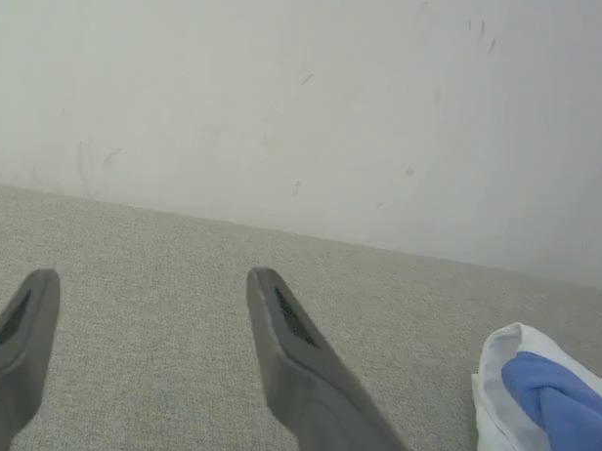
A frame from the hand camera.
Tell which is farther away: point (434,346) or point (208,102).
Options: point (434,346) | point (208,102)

point (208,102)

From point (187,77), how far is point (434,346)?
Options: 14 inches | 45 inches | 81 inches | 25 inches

14 inches

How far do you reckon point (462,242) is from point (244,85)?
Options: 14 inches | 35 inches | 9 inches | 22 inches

14 inches

